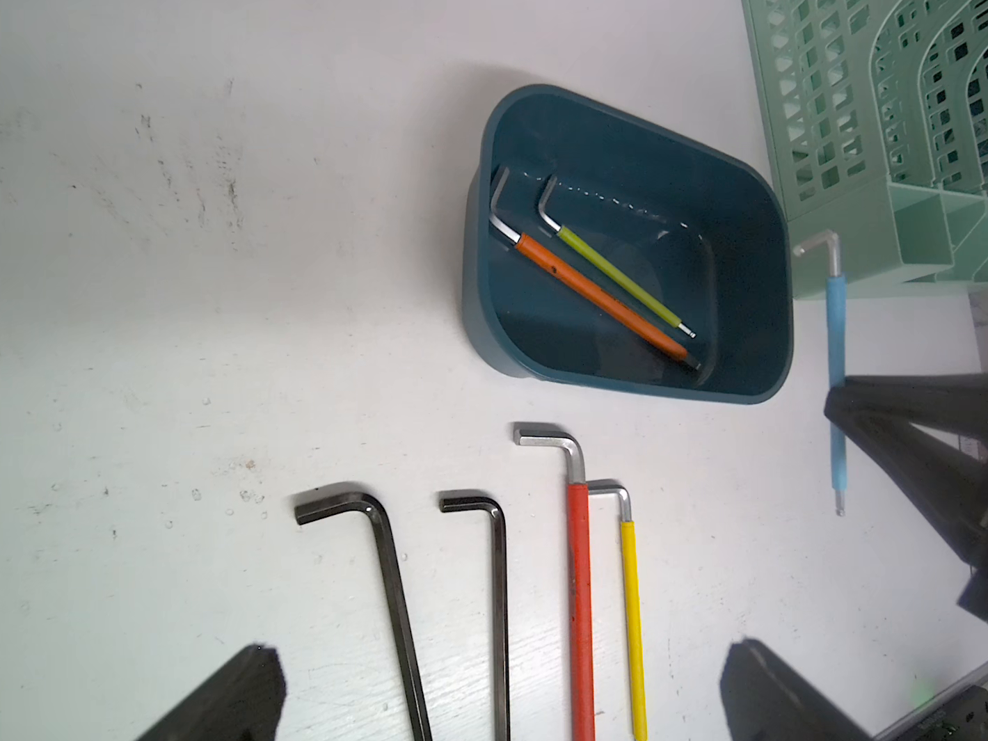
Tell me which way, left or right, the TCP should go for the green-yellow hex key seen at 566,235. right
Report the green-yellow hex key seen at 566,235's offset above or below the gripper's aim line in the end effector's frame. A rough figure will do. Say it as you would aloud. up: three centimetres
Report the distance the green-yellow hex key seen at 566,235 lies ahead of the fingertips along the gripper's heading. A rough figure will do. Say it as you would aloud. twenty-nine centimetres
